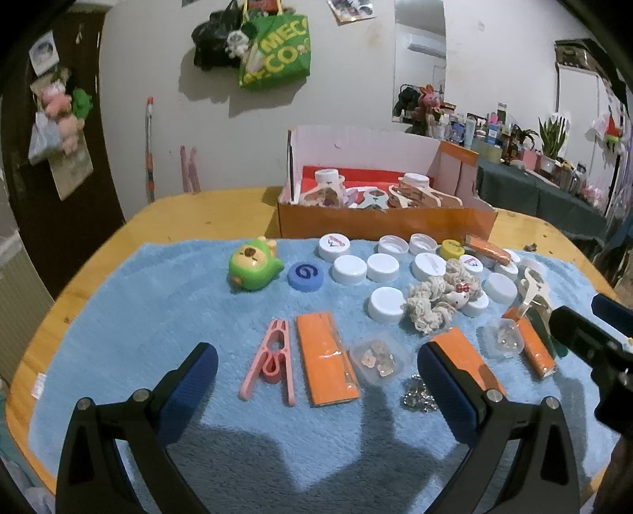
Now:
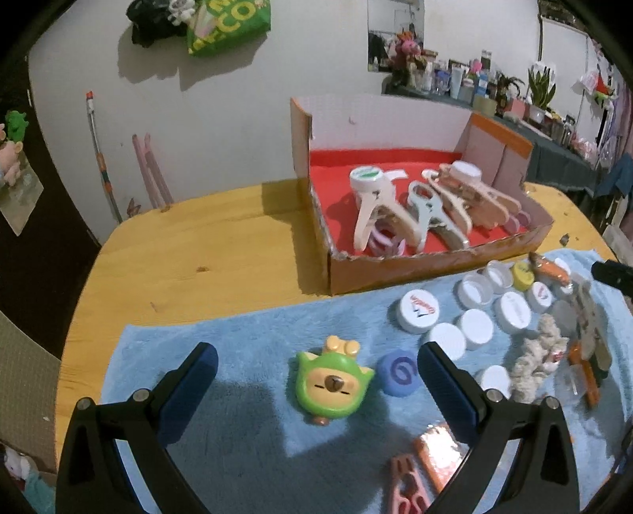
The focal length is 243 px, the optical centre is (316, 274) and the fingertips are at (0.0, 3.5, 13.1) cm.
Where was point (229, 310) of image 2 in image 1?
[214, 237]
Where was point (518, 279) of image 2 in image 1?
[445, 249]
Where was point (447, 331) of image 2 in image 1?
[351, 259]
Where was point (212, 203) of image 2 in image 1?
[229, 194]
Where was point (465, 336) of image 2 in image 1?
[368, 266]
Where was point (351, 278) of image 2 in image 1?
[294, 225]
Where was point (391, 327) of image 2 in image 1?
[313, 256]
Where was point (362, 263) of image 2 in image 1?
[297, 208]
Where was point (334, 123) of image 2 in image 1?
[324, 147]
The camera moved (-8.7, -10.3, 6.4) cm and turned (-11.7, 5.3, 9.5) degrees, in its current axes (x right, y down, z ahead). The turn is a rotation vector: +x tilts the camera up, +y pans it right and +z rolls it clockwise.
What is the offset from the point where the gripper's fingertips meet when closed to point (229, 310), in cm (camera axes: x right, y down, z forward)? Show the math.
In image 1: (214, 237)
Lens distortion: small
Corrected for the turn = (214, 237) rotated by (11.7, -5.3, -9.5) degrees = (171, 202)
Disparity in y = 202 - 310 = -108 px
Pixels from centre = 202 - 274 = -72 px
Depth = (focal length × move down - pixels from centre × move ahead) / disparity = (243 × (-10.3) - (-72) × 6.4) / (-108) = (-2502.9 - (-460.8)) / (-108) = -2042.1 / (-108) = 18.9 cm
Right of the camera ≈ -7.2 cm
Down from the camera ≈ 3.0 cm
From the fingertips = (right, down, depth) - fingertips = (-7.2, 3.0, 18.9) - (0.0, 3.5, 13.1) = (-7.2, -0.5, 5.8) cm
Would the fingertips close on that exact spot? no
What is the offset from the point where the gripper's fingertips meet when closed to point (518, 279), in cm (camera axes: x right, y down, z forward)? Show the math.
In image 1: (445, 249)
Lens distortion: too large to triangulate
Depth ≈ 17.6 cm
Right of the camera ≈ 19.6 cm
Down from the camera ≈ 0.5 cm
From the fingertips = (right, down, depth) - fingertips = (19.6, 0.5, 17.6) - (0.0, 3.5, 13.1) = (19.6, -3.0, 4.5) cm
Would the fingertips close on that exact spot? no
